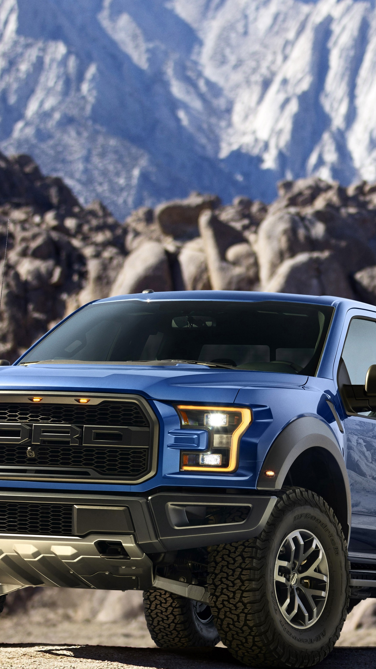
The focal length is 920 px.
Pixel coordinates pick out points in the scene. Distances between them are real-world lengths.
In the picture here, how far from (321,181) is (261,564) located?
2083 inches

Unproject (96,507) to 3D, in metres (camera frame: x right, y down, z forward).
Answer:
(-0.41, 0.77, 4.08)

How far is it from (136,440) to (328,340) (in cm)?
163

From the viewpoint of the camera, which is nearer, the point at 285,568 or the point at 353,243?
the point at 285,568

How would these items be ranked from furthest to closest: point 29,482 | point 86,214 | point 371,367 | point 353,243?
1. point 86,214
2. point 353,243
3. point 371,367
4. point 29,482

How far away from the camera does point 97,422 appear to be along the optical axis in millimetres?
4227

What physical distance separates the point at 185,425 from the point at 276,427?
45 cm

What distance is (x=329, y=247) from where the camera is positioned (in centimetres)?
4068

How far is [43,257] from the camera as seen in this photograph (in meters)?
45.6

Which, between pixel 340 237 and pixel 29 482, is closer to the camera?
pixel 29 482

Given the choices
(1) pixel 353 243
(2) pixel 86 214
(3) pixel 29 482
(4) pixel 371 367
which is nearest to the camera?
(3) pixel 29 482

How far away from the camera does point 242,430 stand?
4.18 meters

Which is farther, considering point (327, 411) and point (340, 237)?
point (340, 237)

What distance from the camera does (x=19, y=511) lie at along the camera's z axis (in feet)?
14.0

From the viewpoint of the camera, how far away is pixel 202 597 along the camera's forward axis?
14.5 ft

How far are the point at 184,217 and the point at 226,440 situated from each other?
140 feet

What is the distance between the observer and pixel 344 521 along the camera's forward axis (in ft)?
16.3

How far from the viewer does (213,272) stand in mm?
39759

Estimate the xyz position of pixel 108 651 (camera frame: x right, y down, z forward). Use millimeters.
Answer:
(-438, 1752, 5049)

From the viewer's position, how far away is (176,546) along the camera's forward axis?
4.10 metres

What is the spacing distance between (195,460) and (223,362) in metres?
1.26

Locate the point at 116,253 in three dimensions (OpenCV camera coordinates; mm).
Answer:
(-3476, -3921, 45010)

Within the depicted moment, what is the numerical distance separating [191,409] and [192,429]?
0.31ft
